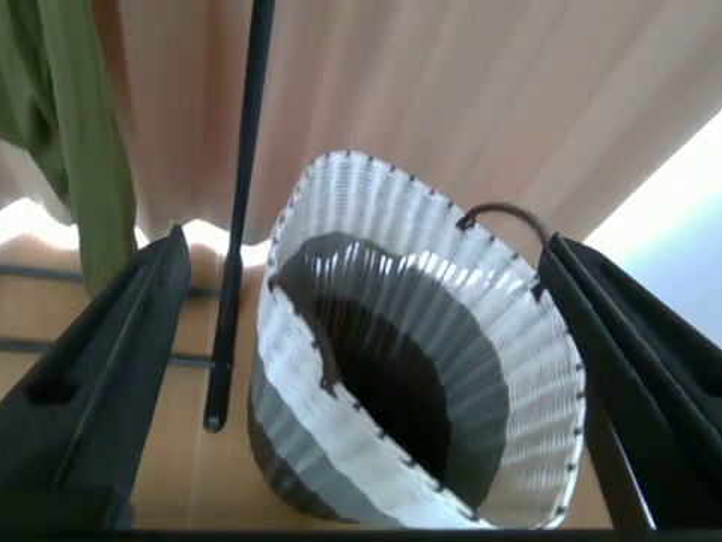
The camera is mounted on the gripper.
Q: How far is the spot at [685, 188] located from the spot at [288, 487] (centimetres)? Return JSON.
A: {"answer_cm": 85.4}
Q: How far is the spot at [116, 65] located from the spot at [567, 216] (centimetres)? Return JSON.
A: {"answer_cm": 90.7}
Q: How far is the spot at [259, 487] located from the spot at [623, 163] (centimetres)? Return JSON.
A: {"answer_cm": 88.4}
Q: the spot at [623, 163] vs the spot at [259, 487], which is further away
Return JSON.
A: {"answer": "spot at [623, 163]"}
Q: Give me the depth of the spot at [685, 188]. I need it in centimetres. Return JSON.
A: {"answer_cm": 90.2}
